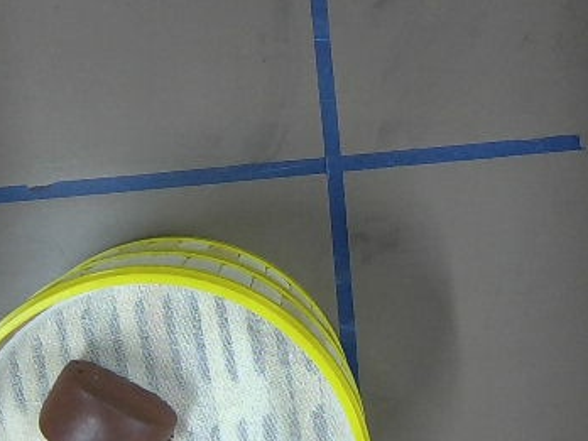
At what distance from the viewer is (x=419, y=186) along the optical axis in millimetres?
486

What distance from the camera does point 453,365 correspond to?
500 millimetres

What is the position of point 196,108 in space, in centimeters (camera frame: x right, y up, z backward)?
(-6.0, 6.9, -48.1)

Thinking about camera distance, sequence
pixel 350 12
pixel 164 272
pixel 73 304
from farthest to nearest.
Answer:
pixel 350 12, pixel 73 304, pixel 164 272

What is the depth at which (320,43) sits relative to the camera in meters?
0.48

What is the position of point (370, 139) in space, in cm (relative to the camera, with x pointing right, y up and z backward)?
(4.8, 5.0, -48.3)

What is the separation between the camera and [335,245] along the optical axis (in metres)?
0.49

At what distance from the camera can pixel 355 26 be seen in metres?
0.47

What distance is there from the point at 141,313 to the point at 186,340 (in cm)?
2.8

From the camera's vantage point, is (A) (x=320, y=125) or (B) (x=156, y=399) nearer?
(B) (x=156, y=399)

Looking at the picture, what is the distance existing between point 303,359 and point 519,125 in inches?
7.92

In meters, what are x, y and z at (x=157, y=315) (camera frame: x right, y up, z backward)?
(-0.071, -0.049, -0.411)

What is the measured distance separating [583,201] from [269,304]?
23.1 centimetres

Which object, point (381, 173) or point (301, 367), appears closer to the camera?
point (301, 367)

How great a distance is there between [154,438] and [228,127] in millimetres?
190

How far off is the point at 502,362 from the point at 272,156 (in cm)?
19.7

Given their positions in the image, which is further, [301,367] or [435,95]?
[435,95]

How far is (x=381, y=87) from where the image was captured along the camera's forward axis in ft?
1.57

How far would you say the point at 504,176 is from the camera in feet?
1.59

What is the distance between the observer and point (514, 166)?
484mm

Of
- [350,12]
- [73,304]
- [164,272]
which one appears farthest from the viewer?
[350,12]

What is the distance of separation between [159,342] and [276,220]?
116 millimetres

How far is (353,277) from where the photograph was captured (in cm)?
49.3
